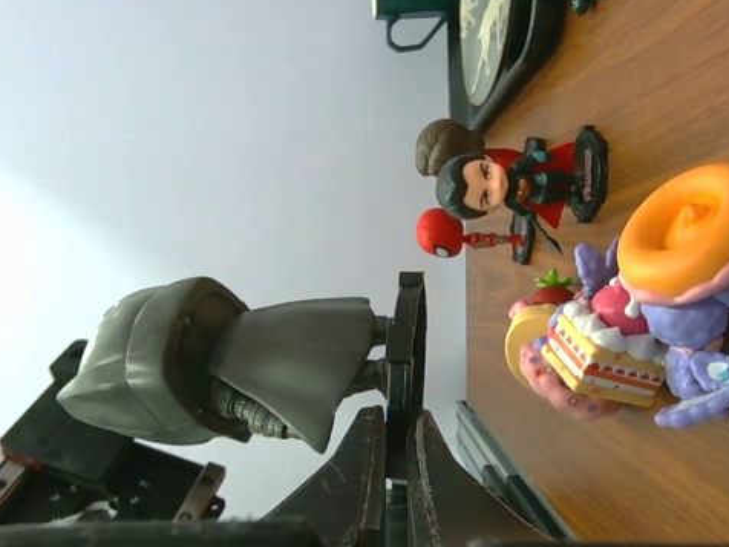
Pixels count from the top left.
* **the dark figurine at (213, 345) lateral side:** left
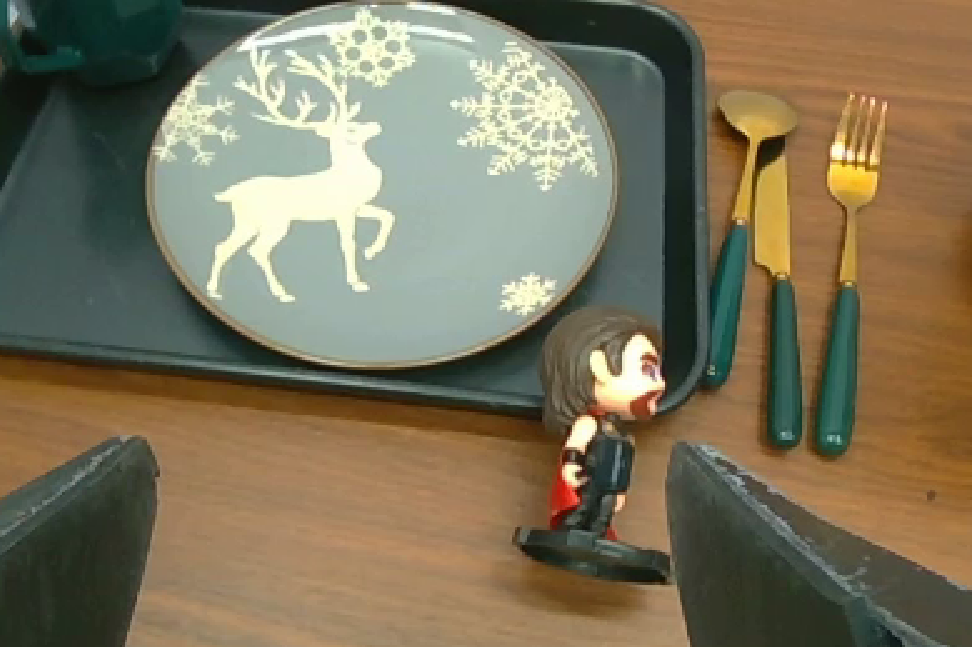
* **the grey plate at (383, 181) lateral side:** left
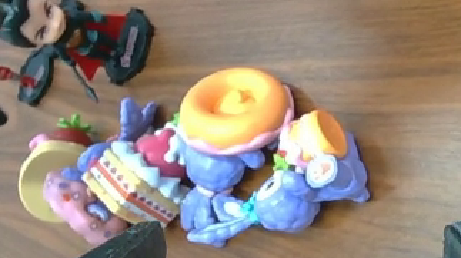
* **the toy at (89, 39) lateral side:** left
